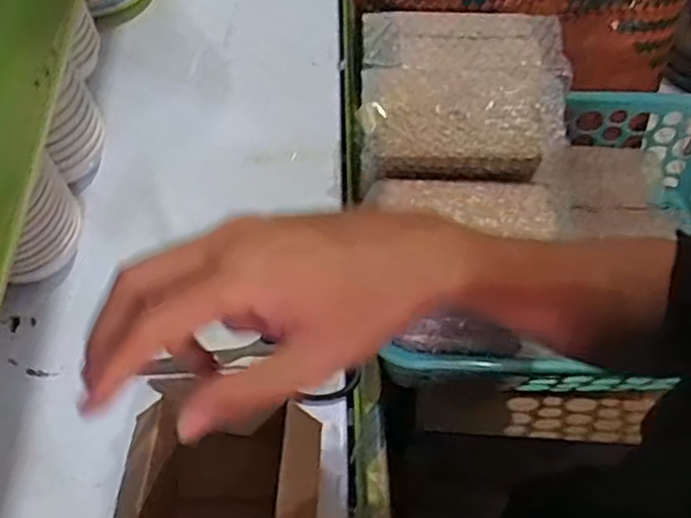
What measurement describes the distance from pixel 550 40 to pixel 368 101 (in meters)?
0.199

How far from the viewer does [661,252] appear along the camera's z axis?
409mm

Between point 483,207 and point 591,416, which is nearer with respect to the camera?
point 483,207

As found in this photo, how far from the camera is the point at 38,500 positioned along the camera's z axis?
464 mm

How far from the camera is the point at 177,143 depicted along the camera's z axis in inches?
23.95

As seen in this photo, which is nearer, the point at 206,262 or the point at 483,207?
the point at 206,262

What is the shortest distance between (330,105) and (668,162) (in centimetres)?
43.5

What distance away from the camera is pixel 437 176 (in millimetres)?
549

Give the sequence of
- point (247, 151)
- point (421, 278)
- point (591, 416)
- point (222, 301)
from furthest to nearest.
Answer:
point (591, 416)
point (247, 151)
point (421, 278)
point (222, 301)

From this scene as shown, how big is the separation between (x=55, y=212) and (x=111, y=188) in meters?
0.092

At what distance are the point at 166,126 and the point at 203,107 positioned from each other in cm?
3.9

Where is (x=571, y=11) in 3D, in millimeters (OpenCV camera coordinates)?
(248, -272, 751)

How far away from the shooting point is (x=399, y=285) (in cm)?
27.4

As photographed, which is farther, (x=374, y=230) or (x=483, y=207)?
(x=483, y=207)

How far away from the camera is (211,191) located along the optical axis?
59.6 centimetres

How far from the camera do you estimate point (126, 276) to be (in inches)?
10.75

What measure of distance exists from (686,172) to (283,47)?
0.502 metres

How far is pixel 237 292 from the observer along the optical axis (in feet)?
0.831

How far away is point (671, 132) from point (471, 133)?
1.244 ft

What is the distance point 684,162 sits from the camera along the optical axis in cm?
81.7

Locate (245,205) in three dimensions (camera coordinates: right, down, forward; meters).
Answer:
(-0.087, -0.047, 0.593)

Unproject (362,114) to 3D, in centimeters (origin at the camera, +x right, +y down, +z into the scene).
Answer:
(1.3, -11.3, 53.4)

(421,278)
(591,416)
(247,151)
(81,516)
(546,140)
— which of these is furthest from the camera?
(591,416)
